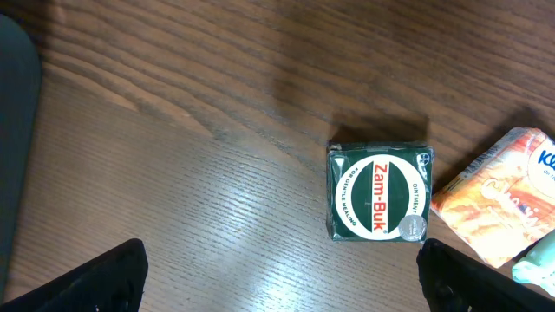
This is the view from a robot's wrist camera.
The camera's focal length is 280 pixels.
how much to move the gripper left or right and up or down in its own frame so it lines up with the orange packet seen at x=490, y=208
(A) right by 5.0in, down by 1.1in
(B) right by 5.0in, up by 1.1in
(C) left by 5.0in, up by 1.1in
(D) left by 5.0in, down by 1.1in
A
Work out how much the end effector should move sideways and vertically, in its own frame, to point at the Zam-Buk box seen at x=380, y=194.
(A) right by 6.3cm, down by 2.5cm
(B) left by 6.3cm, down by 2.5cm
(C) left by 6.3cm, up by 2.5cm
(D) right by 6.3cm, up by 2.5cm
A
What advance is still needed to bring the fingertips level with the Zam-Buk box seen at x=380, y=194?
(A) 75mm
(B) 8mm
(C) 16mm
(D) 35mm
A
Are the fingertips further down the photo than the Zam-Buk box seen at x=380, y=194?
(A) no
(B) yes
B
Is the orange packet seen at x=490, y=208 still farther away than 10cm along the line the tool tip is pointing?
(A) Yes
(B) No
B
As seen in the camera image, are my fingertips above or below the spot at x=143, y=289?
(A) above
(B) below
A
